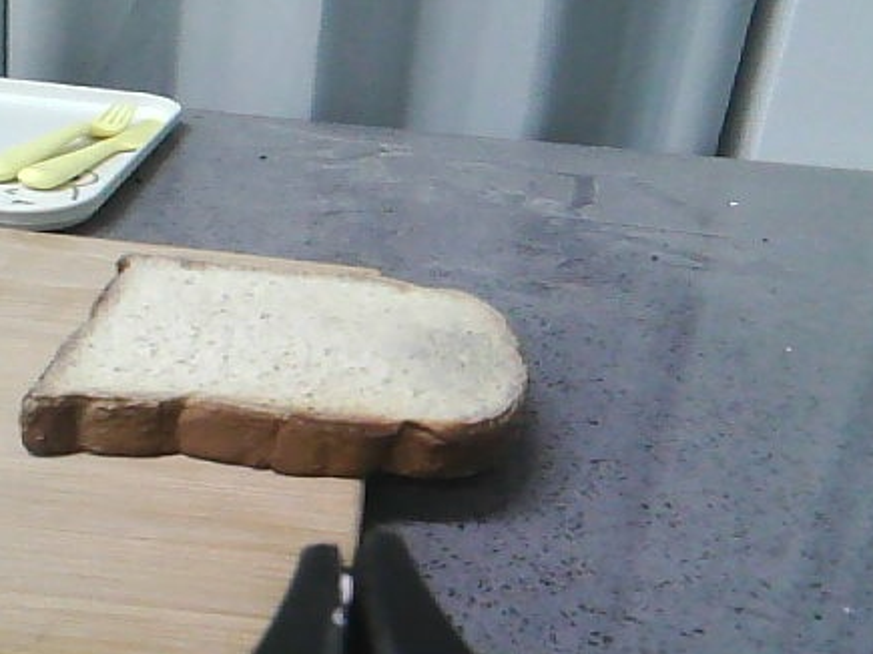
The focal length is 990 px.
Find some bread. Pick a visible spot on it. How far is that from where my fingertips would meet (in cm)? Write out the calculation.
Where the fingertips would meet: pixel (368, 615), depth ≈ 11.7 cm
Bread: pixel (292, 358), depth ≈ 29.4 cm
Forward = object depth - fingertip depth = 29.4 - 11.7 = 17.7 cm
Right of the fingertips ≈ -1.8 cm
Down from the fingertips ≈ -2.8 cm
Straight-line distance = sqrt(forward^2 + right^2 + down^2) = sqrt(17.7^2 + (-1.8)^2 + (-2.8)^2) = 18.0 cm
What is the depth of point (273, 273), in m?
0.35
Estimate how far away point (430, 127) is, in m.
0.76
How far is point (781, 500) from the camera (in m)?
0.31
